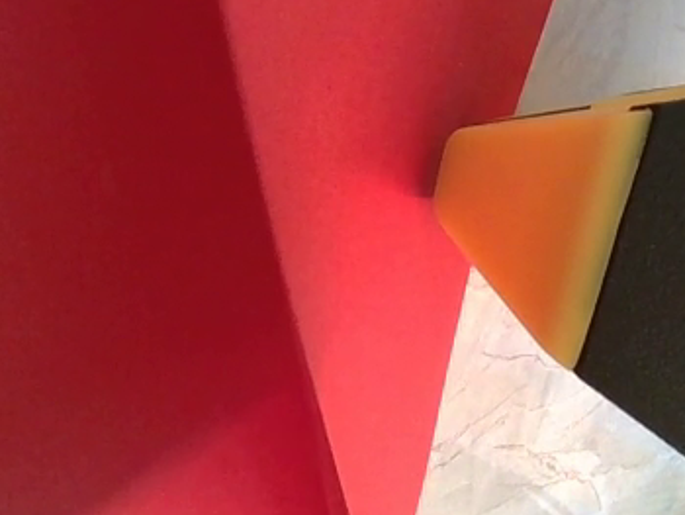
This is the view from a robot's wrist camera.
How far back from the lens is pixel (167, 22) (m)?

0.086 m

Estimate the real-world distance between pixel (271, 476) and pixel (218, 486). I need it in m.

0.010 m

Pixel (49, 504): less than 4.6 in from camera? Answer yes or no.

Yes

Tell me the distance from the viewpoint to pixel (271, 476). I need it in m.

0.121 m

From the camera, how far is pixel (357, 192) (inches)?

4.6 in

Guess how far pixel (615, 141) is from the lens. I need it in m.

0.087 m

